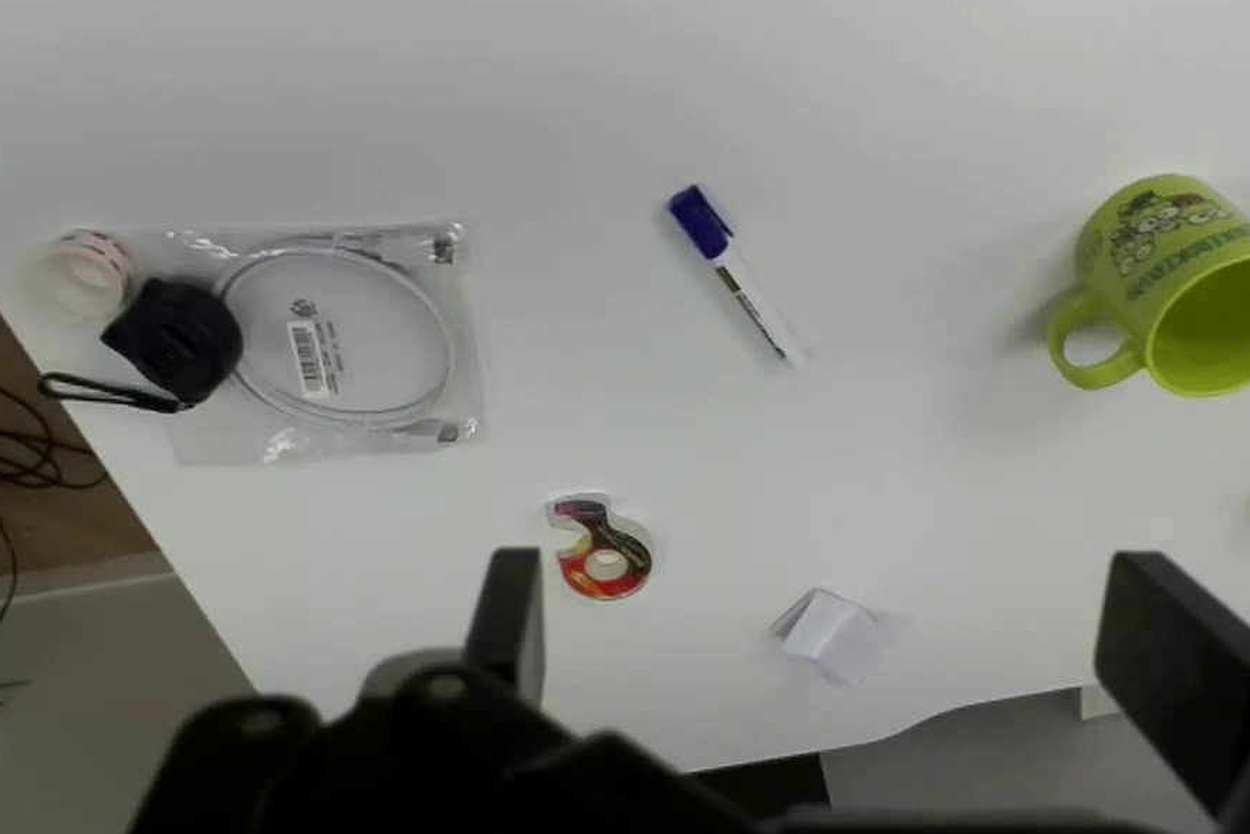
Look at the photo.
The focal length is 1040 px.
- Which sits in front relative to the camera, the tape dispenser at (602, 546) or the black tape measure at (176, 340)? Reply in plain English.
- Between the tape dispenser at (602, 546) and the black tape measure at (176, 340), the one closer to the camera is the black tape measure.
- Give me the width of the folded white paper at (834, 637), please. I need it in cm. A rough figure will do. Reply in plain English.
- Width-wise, the folded white paper at (834, 637) comes in at 6cm.
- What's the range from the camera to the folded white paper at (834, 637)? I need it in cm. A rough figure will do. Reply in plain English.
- The z-distance from the camera to the folded white paper at (834, 637) is 79cm.
